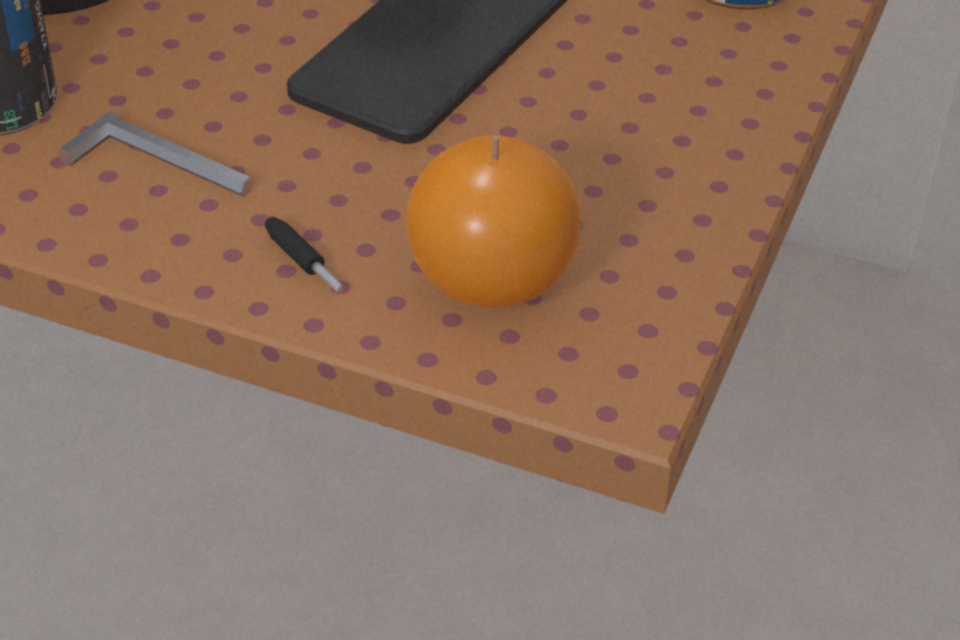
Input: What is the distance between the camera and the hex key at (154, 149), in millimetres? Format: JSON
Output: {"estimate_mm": 775}
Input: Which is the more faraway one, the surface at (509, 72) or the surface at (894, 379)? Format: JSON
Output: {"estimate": "surface at (894, 379)"}
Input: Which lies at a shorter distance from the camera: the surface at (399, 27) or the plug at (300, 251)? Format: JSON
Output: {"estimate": "plug at (300, 251)"}
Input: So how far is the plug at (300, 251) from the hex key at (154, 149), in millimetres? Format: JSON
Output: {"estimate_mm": 98}
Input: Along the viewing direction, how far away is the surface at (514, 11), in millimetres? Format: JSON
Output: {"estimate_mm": 854}
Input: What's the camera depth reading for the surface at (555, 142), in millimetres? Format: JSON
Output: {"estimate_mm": 793}
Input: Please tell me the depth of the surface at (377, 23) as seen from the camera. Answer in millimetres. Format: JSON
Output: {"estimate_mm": 845}
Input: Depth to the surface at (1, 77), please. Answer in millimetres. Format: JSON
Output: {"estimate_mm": 766}
